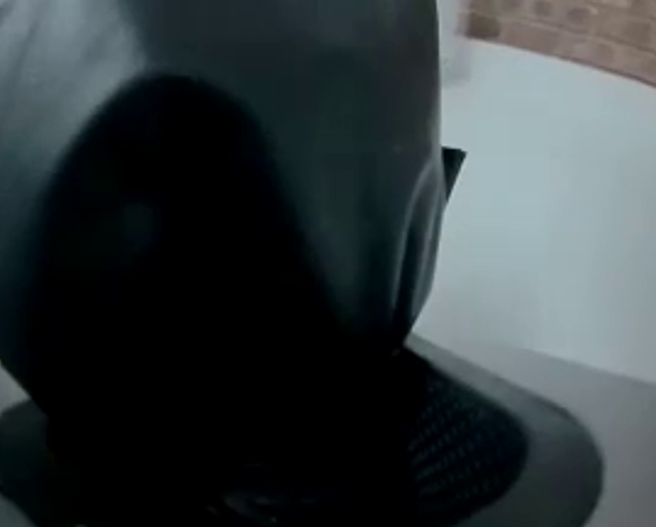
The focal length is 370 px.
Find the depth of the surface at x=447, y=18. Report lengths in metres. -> 0.584 m
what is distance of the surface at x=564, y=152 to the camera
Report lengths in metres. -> 0.486 m
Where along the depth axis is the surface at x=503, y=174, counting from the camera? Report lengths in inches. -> 17.7 in
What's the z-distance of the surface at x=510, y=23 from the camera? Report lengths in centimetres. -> 62.2 cm
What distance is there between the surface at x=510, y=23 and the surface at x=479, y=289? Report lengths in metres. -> 0.624 m
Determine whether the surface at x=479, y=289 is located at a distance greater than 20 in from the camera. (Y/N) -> N
